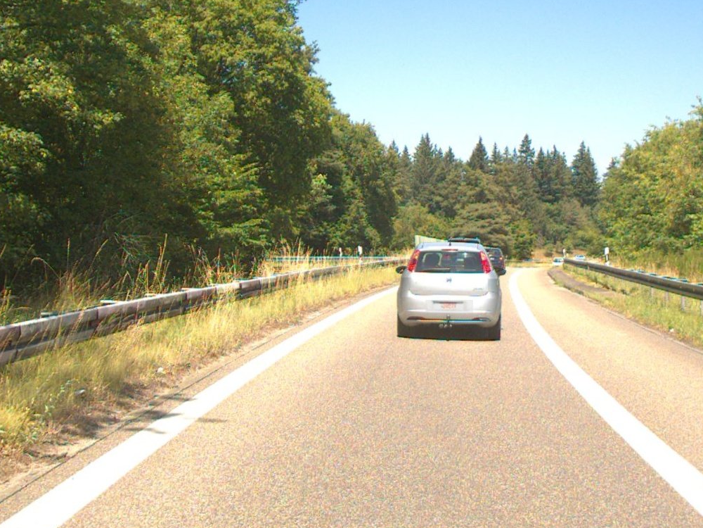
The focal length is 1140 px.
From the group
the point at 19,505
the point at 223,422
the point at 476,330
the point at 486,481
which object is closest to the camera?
the point at 19,505

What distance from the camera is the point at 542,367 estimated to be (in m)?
14.0

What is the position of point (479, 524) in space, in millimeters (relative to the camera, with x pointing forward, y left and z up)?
(6183, -693, -1346)

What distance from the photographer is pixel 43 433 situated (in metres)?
7.87

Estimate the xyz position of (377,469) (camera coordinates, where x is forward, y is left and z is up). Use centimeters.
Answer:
(763, -17, -131)

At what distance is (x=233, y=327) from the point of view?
15957 mm

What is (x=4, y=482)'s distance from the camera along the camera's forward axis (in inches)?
273

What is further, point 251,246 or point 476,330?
point 251,246

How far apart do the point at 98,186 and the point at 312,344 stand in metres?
13.4

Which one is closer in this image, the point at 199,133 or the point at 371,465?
the point at 371,465

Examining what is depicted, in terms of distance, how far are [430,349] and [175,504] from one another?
32.4ft

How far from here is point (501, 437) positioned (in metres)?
9.00

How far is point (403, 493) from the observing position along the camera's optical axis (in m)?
6.94

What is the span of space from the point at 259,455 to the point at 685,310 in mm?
16984

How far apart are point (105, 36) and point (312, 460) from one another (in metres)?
19.5

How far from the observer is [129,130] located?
28.6 metres

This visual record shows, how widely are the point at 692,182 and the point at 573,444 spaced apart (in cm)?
5434

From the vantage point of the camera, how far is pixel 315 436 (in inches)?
354

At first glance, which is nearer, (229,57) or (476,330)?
(476,330)

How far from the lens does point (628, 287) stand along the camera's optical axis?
32880 millimetres

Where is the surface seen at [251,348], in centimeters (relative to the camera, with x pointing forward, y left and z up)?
(1565, 137, -110)

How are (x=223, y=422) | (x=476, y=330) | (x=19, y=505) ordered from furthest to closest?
(x=476, y=330), (x=223, y=422), (x=19, y=505)

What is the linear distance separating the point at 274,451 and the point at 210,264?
2890 cm
